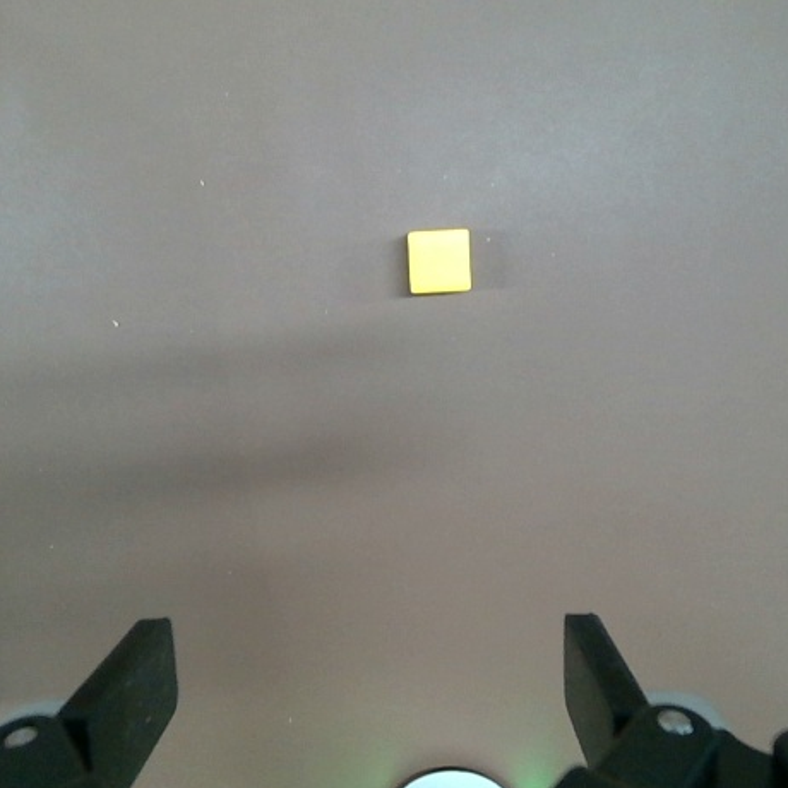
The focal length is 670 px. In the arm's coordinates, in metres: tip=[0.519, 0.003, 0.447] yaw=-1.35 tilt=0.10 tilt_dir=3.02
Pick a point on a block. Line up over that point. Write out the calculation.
Block: at (437, 252)
Spot straight below the gripper: (413, 347)
Offset right in the image ~ 0.023 m
Offset up in the image ~ 0.084 m
Image right, in the arm's axes = (cos(yaw), sin(yaw)) = (cos(-1.35), sin(-1.35)) = (0.219, -0.976)
Image up, in the arm's axes = (-sin(yaw), cos(yaw)) = (0.976, 0.219)
Move = offset right * image right + offset up * image up = 0.023 * (0.219, -0.976) + 0.084 * (0.976, 0.219) = (0.087, -0.004) m
Target = tip + move = (0.519, 0.003) + (0.087, -0.004) = (0.606, -0.001) m
Length of the move = sqrt(0.087**2 + (-0.004)**2) = 0.087 m
Lined up before moving (within 0.02 m)? 0.087 >= 0.02, so no
